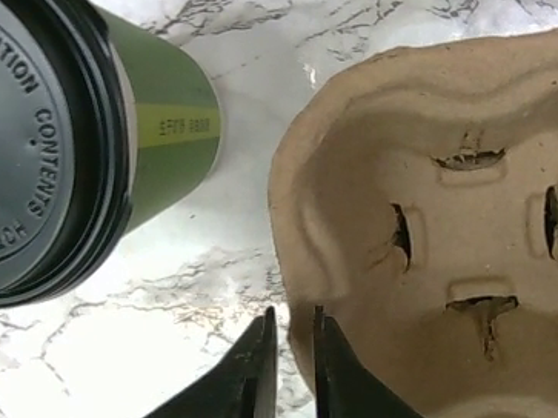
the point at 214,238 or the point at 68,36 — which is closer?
the point at 68,36

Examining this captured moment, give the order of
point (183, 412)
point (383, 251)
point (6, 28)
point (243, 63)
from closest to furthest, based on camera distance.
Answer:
point (183, 412) → point (6, 28) → point (383, 251) → point (243, 63)

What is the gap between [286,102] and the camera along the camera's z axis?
243mm

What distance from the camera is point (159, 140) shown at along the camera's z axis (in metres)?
0.173

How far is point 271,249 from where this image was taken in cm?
25.4

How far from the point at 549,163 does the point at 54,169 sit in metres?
0.134

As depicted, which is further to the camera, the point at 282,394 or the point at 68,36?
the point at 282,394

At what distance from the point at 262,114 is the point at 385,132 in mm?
95

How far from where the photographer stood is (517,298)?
0.182m

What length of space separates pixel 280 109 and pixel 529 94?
0.123 m

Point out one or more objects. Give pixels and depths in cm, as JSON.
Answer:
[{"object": "pulp cup carrier", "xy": [515, 185], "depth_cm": 17.7}]

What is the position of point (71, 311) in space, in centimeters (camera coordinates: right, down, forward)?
(-9.6, 4.8, 28.4)

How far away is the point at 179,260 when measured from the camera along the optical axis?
266mm

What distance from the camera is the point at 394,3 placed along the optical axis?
0.226 m

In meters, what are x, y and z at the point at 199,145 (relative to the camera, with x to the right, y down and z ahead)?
(-0.027, -0.022, 0.210)

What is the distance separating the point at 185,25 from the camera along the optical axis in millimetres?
249

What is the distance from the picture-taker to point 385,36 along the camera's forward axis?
229 millimetres

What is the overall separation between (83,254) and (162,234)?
0.117 m
